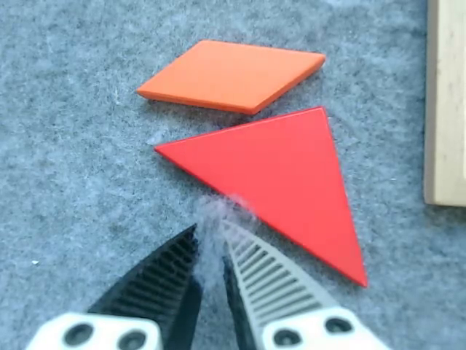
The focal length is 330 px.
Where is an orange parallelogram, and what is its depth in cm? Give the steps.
Location: (229, 73)
Endpoints: (226, 110), (234, 43)
Apparent span = sqrt((234 - 226)^2 + (110 - 43)^2) = 67 px
True span: about 2.6 cm
Distance from the camera = focal length * true span / apparent span = 330 * 2.6 / 67 = 12.8 cm
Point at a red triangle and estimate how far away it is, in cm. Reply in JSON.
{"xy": [280, 176], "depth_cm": 12.1}
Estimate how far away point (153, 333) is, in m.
0.072
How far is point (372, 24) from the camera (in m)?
0.128
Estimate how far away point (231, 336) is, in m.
0.129
